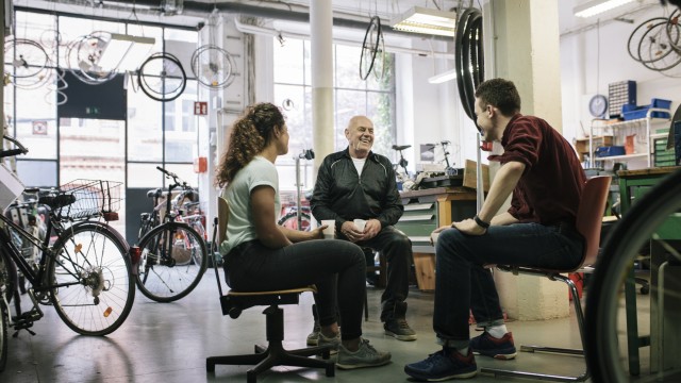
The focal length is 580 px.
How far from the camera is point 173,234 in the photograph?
4895 millimetres

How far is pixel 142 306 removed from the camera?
4586mm

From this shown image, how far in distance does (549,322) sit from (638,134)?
281 inches

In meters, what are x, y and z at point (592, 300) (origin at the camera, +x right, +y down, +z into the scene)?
(0.49, 0.21, 1.14)

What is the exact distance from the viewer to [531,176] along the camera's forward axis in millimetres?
2221

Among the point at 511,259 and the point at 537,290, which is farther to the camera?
the point at 537,290

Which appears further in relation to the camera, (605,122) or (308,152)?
(605,122)

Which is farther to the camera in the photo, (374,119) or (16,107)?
(374,119)

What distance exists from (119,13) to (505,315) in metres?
9.35

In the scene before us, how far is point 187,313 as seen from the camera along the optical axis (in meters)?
4.24

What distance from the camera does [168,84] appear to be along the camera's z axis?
11.1 m

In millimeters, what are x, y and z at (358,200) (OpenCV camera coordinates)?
(105, 54, 3488)

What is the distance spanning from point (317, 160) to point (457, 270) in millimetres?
4370

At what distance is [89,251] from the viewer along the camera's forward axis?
10.7 ft

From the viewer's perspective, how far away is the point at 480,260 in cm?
221

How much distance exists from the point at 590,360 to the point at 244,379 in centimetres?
156

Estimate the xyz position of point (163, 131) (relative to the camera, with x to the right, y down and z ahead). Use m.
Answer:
(-3.38, -1.15, 11.10)

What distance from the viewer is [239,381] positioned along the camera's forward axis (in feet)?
7.63

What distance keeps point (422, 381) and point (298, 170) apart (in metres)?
3.96

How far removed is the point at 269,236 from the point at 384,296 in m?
1.30

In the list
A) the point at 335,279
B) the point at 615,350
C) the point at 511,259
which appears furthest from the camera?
the point at 335,279

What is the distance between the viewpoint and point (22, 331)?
3.52 metres

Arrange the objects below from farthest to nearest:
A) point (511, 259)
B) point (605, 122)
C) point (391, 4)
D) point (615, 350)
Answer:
point (391, 4) > point (605, 122) > point (511, 259) > point (615, 350)
